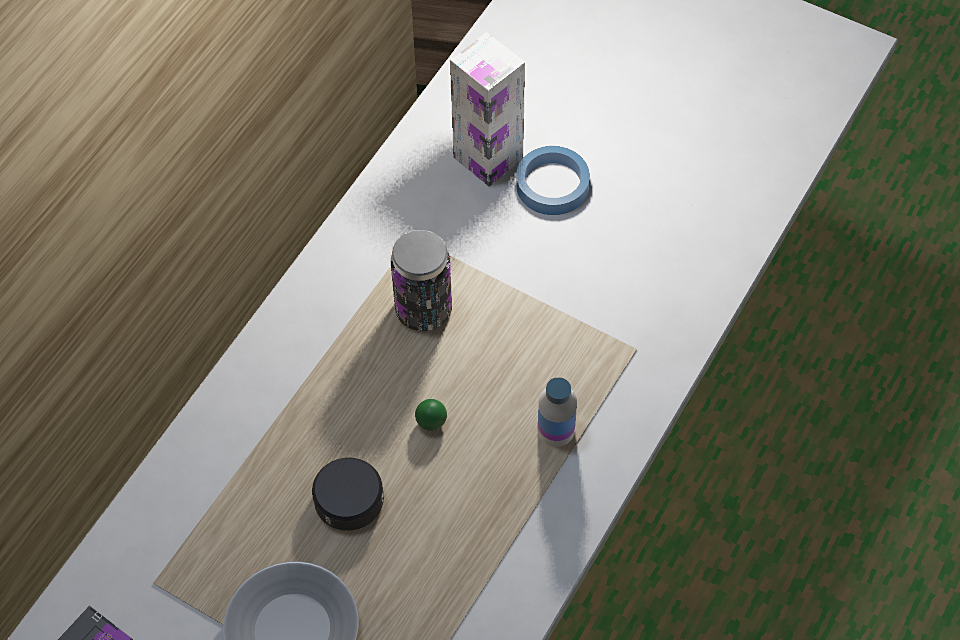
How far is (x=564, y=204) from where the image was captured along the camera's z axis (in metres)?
2.322

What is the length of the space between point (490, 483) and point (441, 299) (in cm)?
24.3

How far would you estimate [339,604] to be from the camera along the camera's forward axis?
203.3cm

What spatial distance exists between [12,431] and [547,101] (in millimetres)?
889

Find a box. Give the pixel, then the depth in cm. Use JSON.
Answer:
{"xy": [487, 108], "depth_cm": 222.1}

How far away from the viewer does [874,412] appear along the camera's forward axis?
3.157m

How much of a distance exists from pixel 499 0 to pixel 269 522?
2.900 feet

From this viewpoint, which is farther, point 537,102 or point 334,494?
point 537,102

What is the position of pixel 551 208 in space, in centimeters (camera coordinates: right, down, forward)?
(9.6, -14.9, 232.6)

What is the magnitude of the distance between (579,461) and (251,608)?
438mm

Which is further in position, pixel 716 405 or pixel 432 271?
pixel 716 405

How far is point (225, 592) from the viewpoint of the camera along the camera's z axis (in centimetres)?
205.6

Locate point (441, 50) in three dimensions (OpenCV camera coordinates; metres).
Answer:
(-0.076, -0.533, 3.431)

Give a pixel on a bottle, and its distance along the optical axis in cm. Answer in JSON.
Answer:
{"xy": [557, 413], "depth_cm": 208.7}

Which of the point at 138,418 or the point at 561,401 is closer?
the point at 561,401

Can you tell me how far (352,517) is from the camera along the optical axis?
6.786 ft

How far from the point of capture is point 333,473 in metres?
2.098

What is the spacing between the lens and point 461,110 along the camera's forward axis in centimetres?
228.1

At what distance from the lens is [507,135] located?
2307mm
